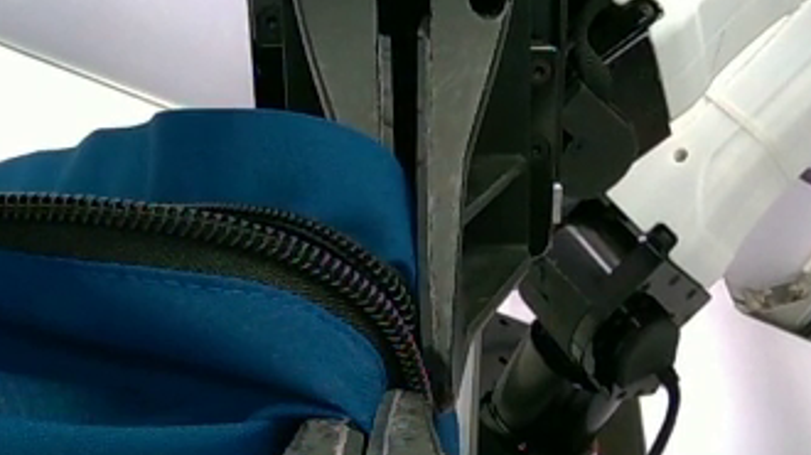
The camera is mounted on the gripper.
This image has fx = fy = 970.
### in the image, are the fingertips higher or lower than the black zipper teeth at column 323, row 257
lower

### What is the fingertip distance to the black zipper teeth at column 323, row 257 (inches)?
1.0

